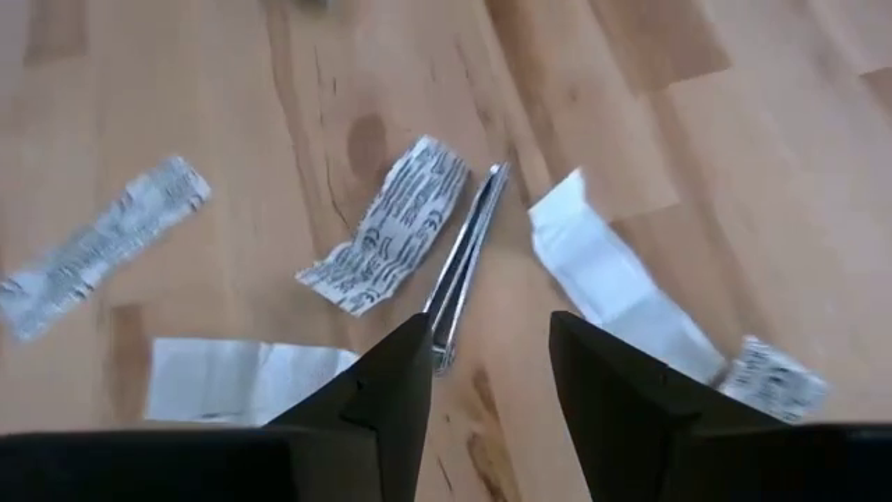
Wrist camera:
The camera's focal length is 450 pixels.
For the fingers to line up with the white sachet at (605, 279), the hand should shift 0.042m right.
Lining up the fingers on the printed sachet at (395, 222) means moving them 0.033m left and 0.007m up.
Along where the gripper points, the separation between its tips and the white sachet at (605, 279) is 0.050m.
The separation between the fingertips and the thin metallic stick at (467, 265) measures 0.056m.
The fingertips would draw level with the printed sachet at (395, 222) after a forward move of 0.063m.
